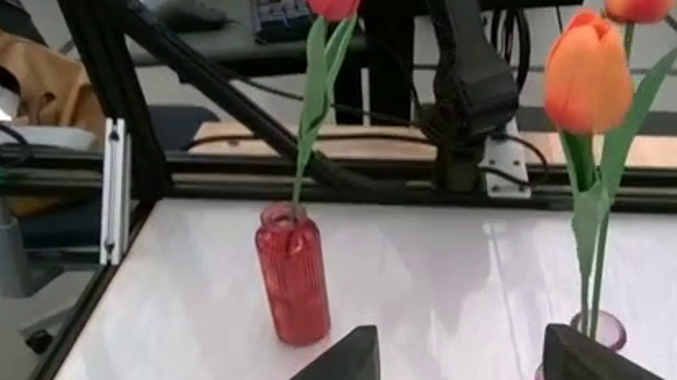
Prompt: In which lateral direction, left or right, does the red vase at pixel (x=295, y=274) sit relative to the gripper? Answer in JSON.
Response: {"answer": "left"}

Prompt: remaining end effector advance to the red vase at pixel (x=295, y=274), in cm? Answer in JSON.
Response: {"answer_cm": 29.9}

